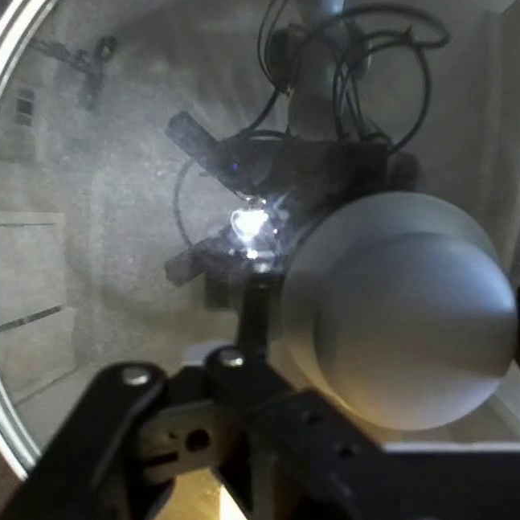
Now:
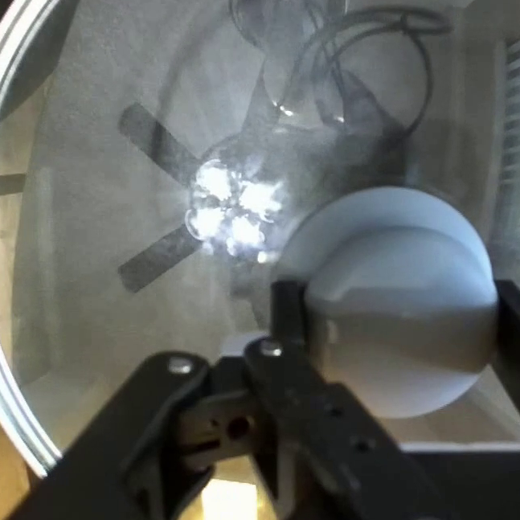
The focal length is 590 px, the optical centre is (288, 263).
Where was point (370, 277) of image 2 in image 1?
moved
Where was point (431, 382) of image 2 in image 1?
moved
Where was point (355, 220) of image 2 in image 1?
moved
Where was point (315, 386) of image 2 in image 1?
on the gripper
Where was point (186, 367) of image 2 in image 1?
on the gripper
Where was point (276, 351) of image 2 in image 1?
on the gripper
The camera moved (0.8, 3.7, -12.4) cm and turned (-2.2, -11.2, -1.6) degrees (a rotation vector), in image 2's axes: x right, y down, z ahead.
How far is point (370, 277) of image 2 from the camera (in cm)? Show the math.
In image 1: it moved, so can't triangulate
Estimated depth ≈ 15.2 cm
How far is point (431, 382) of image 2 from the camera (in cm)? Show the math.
In image 1: it moved, so can't triangulate
Estimated depth ≈ 15.5 cm
